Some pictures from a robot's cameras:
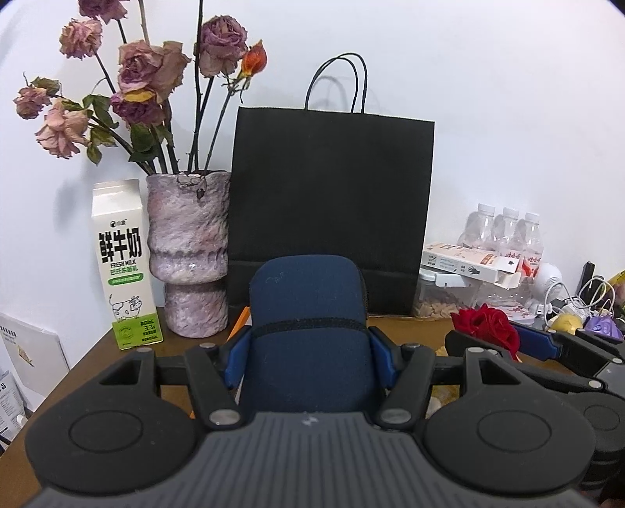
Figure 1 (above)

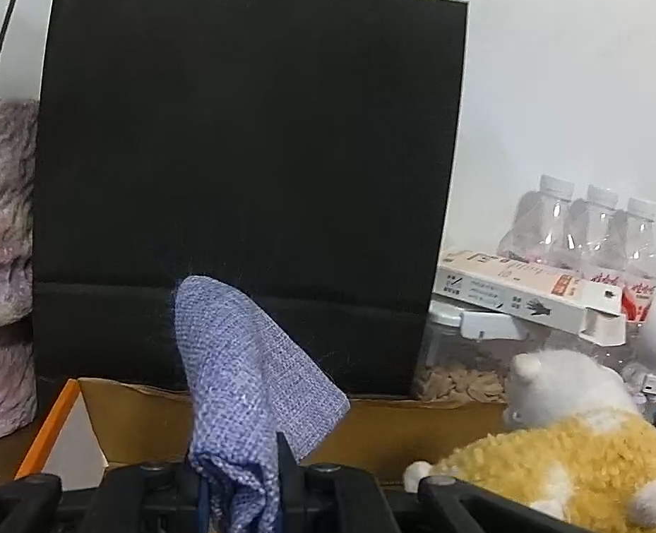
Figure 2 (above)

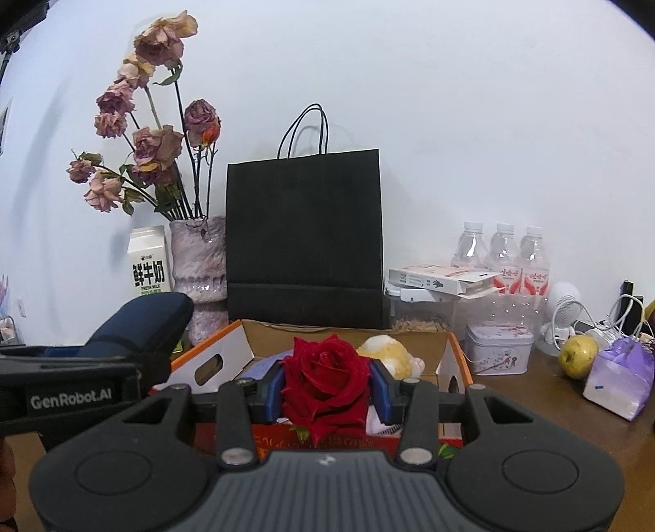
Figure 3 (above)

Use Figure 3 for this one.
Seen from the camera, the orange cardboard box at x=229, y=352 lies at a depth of 0.430m.
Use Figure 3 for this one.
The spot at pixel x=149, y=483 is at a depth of 0.041m.
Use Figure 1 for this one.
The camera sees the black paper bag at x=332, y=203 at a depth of 0.352m.
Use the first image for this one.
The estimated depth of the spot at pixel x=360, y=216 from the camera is 0.354m.
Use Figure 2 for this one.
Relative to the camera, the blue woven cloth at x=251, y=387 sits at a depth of 0.121m.
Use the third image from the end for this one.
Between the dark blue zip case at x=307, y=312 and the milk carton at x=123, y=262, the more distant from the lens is the milk carton.
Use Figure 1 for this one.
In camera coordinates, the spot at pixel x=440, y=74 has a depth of 0.392m.
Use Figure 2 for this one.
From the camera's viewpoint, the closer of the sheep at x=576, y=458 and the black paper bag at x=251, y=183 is the sheep.
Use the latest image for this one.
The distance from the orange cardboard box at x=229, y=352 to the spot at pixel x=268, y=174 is 0.277m.
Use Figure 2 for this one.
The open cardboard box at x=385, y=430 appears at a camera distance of 0.336m.
